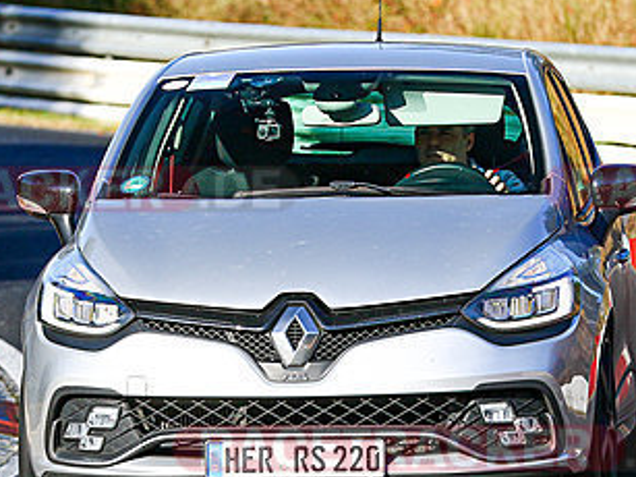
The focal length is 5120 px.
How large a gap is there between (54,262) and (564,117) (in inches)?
121

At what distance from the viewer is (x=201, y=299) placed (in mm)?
16138

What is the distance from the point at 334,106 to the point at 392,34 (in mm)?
38590

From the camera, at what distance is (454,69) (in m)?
19.1

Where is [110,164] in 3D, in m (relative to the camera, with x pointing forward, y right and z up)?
(18.54, -0.75, 0.27)

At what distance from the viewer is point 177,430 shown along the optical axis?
1603 centimetres

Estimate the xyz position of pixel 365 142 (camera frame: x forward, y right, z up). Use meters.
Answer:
(19.22, 0.18, 0.36)

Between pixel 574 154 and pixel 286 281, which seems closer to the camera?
pixel 286 281

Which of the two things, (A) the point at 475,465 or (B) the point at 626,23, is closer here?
(A) the point at 475,465

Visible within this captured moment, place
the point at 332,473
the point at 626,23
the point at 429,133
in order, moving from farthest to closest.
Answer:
the point at 626,23
the point at 429,133
the point at 332,473

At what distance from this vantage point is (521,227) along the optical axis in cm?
1699

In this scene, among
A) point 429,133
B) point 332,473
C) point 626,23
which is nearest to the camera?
point 332,473

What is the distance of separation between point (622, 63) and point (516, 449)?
28.4 metres

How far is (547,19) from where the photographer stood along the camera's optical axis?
55.8m

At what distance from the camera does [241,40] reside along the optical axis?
49.4 meters

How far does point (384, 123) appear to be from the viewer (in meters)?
19.4

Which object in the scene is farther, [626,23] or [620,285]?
[626,23]

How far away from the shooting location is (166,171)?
18.8 metres

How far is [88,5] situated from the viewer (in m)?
64.4

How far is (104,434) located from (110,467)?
11cm

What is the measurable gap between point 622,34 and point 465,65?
3540 centimetres

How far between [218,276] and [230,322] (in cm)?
30

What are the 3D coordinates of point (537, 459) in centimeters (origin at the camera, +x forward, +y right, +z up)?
(1619, 70, -70)
